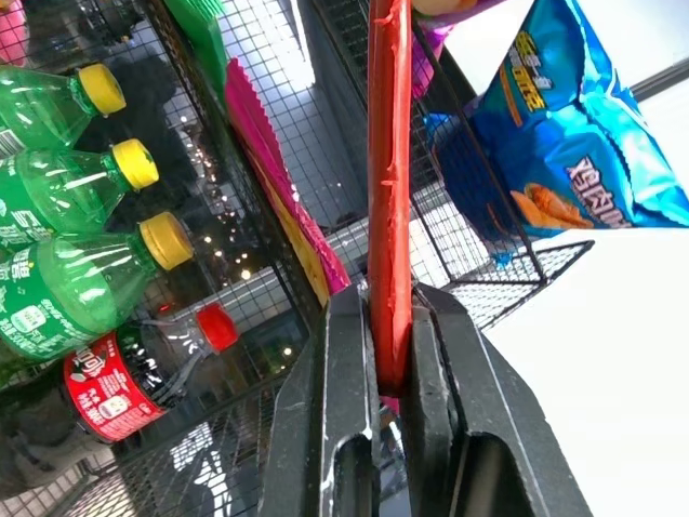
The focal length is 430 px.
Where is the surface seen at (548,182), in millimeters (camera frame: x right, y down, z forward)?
(128, -48, 266)

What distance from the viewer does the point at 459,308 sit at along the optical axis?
8.0 cm

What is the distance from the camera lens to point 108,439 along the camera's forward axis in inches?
9.53

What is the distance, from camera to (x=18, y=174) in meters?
0.235

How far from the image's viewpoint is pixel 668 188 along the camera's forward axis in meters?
0.220

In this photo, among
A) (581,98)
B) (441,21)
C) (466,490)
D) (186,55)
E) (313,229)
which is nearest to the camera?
(466,490)

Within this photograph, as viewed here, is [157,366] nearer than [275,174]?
No

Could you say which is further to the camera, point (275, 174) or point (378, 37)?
point (275, 174)

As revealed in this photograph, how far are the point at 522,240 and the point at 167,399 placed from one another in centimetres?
26.9

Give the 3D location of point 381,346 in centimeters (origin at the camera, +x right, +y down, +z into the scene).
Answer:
(0.7, 1.6, 7.5)

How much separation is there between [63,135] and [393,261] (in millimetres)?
289

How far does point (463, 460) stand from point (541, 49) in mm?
257

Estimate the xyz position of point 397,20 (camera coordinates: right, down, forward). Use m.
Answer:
(0.010, -0.043, 0.076)

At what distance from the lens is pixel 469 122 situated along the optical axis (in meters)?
0.334

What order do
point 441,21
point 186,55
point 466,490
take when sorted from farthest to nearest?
1. point 441,21
2. point 186,55
3. point 466,490

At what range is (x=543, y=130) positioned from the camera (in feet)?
0.842

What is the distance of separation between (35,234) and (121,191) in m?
0.055

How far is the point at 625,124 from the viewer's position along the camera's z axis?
0.227m

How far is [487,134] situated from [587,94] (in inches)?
3.42

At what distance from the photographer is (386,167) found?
0.075m

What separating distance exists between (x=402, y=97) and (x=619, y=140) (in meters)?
0.203

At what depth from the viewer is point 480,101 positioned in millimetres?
314

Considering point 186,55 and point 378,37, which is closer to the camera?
point 378,37
